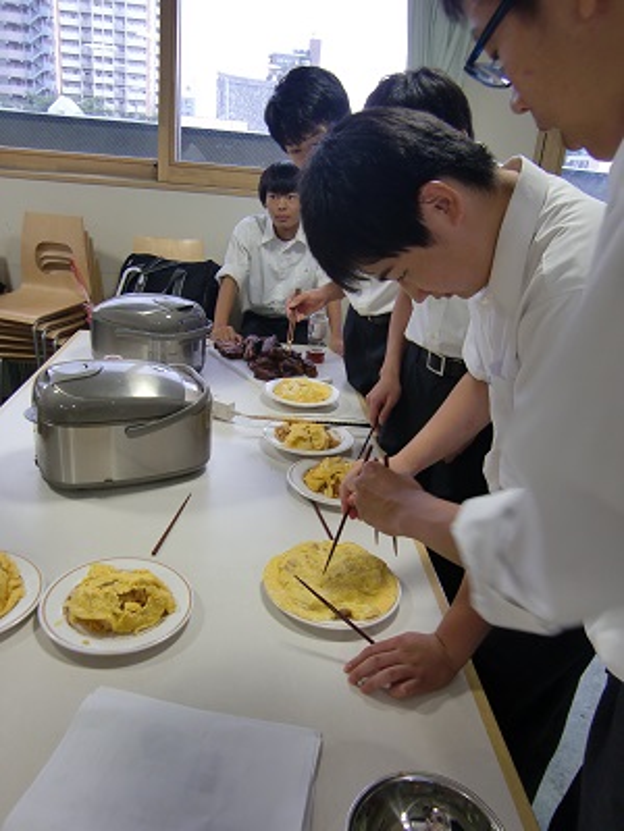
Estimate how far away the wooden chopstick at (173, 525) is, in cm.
123.7
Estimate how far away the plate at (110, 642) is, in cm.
99.0
